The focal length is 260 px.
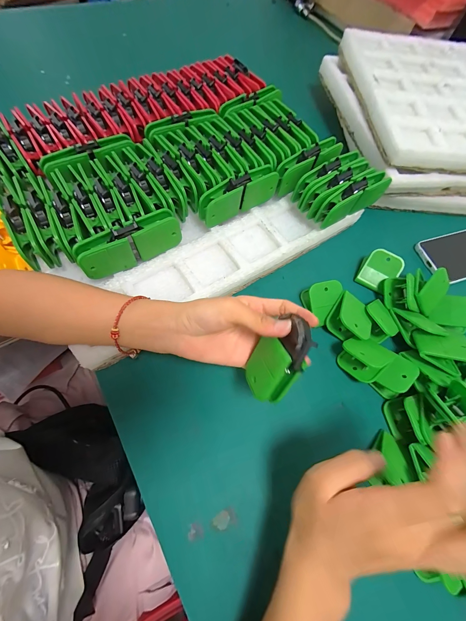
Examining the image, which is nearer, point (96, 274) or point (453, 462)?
point (453, 462)

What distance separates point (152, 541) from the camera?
1.239 ft

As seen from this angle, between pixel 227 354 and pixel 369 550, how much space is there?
0.554ft

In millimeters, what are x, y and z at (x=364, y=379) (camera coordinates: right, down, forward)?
(152, 79, 296)

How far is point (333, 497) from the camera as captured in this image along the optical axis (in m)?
0.175

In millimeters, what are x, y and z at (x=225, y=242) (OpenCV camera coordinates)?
(-10, -90, 337)

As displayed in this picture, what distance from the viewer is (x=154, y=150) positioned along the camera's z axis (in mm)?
330

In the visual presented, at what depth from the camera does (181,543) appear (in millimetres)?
231

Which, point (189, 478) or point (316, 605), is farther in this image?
point (189, 478)

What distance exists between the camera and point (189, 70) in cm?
40.7

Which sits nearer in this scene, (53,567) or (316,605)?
(316,605)

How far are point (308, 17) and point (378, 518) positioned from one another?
1074mm

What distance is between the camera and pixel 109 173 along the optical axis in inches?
12.32

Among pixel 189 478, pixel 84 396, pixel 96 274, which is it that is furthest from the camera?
pixel 84 396

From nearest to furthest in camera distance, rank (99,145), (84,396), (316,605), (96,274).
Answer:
(316,605), (96,274), (99,145), (84,396)

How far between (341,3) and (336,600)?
115.3cm

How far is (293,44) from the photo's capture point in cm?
77.1

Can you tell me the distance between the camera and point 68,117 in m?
0.337

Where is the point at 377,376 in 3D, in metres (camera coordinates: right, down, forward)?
(0.165, 0.075, 0.291)

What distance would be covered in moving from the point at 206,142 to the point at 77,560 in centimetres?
57.4

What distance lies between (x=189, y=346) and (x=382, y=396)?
0.237 m

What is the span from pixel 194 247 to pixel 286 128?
22.6 cm

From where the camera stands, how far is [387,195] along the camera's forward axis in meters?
0.398
